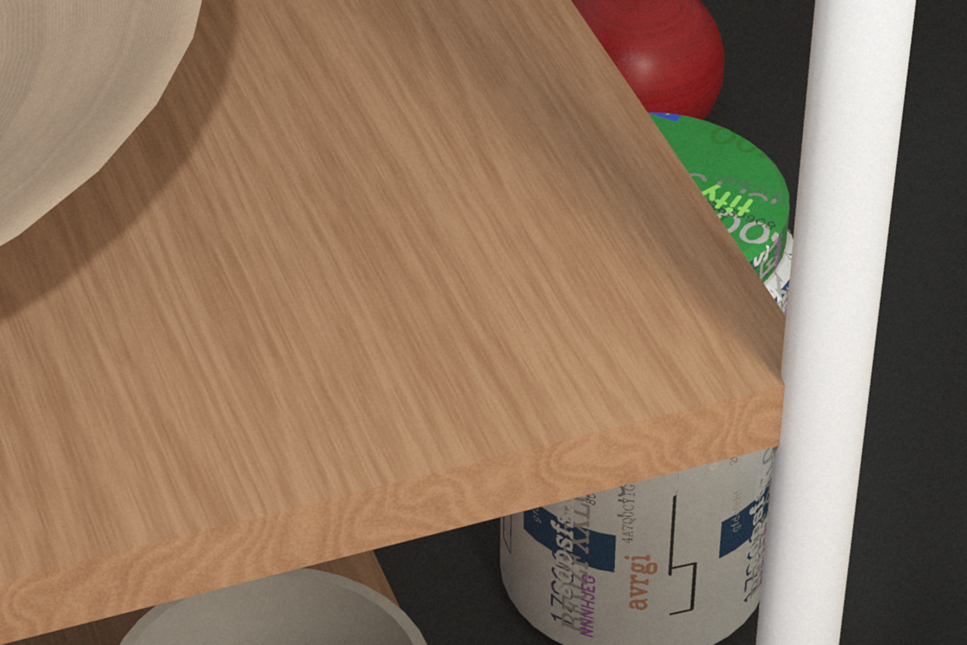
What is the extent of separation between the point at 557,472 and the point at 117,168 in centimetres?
10.2

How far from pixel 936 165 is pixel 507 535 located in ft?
0.823

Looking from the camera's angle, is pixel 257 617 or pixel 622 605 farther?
pixel 622 605

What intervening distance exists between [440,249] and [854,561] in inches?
14.71

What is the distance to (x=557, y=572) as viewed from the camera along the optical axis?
78.3cm

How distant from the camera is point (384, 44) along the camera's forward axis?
0.530 metres

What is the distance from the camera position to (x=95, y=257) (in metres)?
0.484

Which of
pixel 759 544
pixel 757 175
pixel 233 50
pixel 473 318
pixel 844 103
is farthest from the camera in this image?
pixel 759 544

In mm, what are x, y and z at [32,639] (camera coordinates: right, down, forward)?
(-123, 86, 791)

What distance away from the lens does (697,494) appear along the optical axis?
757 mm

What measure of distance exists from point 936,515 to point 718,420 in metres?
0.400

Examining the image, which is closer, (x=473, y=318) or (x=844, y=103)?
(x=844, y=103)

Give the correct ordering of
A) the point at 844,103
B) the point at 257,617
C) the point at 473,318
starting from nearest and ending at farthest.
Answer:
the point at 844,103, the point at 473,318, the point at 257,617

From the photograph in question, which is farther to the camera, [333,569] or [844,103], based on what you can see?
[333,569]

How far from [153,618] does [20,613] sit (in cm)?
23.9

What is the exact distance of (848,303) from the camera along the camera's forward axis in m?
0.444

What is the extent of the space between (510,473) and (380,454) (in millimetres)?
21

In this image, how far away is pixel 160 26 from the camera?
0.494 meters

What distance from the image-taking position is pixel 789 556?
481mm

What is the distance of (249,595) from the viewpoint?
684mm

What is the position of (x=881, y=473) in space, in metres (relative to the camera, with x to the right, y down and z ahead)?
(0.118, 0.045, 0.860)

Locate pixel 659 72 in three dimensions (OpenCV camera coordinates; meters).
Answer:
(0.057, -0.081, 0.941)

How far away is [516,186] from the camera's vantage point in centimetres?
49.9
